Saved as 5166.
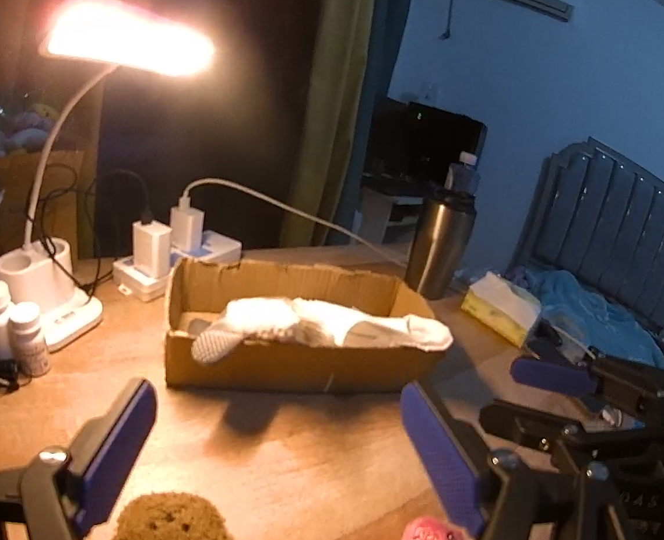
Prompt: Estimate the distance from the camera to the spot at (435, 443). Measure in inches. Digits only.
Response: 3.5

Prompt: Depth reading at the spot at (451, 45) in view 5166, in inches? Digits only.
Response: 71.7

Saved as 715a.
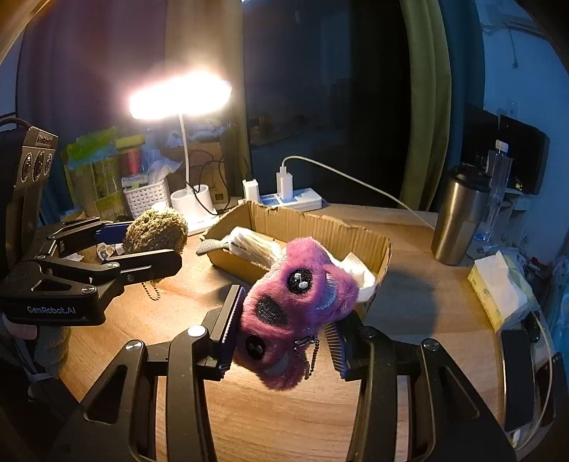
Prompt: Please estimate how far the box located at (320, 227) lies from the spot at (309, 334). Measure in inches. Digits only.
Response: 10.5

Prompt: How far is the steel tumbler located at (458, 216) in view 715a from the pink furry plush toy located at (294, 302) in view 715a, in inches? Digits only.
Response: 13.0

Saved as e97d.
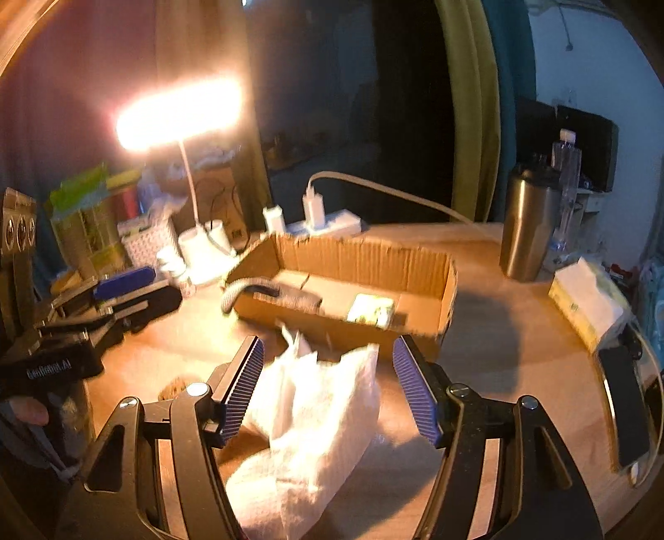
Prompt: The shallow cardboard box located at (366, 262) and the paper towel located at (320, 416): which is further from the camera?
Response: shallow cardboard box

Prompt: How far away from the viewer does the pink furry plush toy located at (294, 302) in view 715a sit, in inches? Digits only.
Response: 3.4

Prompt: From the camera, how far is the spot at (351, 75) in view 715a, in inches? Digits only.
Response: 25.3

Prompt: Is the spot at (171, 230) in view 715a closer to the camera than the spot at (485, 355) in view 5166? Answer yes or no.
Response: yes

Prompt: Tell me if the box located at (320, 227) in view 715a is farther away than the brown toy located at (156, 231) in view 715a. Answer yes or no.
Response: yes

